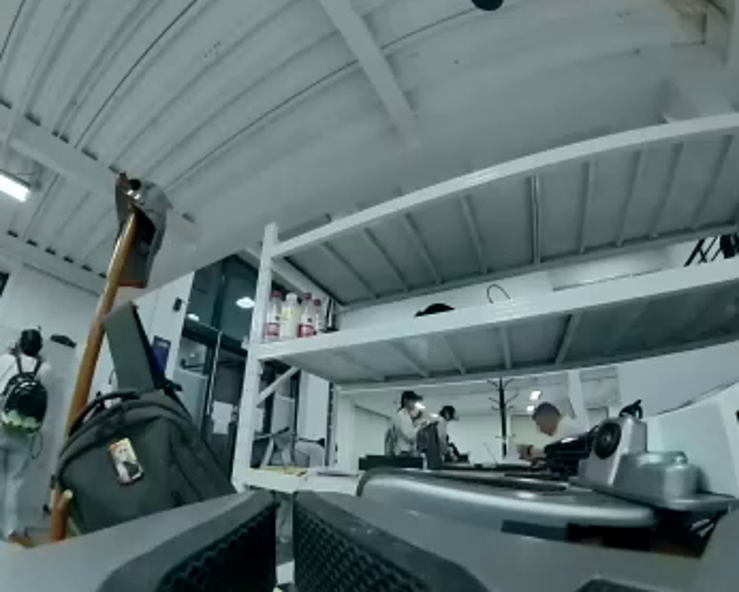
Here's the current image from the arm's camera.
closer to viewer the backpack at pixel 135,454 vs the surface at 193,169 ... the backpack at pixel 135,454
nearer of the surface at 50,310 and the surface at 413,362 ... the surface at 413,362
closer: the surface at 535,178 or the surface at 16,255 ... the surface at 535,178
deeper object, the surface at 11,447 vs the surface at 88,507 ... the surface at 11,447
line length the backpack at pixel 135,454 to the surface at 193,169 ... 222 cm
